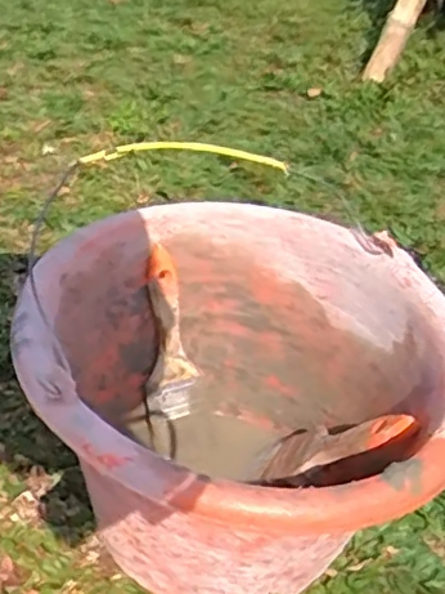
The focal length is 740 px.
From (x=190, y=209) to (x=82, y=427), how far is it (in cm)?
24.4

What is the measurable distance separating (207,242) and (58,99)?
0.736 m

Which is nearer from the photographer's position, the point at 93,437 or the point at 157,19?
the point at 93,437

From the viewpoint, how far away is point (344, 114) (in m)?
1.261

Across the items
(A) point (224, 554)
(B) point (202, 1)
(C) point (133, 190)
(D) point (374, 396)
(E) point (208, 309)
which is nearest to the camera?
(A) point (224, 554)

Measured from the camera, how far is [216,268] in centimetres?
59.1

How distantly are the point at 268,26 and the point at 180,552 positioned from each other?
1417mm

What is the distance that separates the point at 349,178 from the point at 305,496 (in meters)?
0.786

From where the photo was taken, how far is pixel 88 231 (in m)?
0.532

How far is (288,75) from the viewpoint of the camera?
4.713 ft

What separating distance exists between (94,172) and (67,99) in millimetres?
227

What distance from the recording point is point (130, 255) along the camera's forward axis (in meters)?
0.558

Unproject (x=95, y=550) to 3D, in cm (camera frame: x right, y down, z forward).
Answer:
(-9.4, 18.8, 53.6)

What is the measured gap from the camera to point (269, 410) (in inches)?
24.79

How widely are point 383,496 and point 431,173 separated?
0.849 m

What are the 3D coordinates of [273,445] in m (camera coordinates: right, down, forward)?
(0.042, 0.123, 0.615)

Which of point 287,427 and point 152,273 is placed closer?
point 152,273

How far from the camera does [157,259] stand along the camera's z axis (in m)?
0.561

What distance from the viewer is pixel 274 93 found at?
136.0 cm

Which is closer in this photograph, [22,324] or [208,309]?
[22,324]

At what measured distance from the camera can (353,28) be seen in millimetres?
1692

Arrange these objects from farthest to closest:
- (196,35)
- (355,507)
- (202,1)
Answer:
(202,1)
(196,35)
(355,507)

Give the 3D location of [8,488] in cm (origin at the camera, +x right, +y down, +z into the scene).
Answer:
(-17.0, 15.3, 57.2)
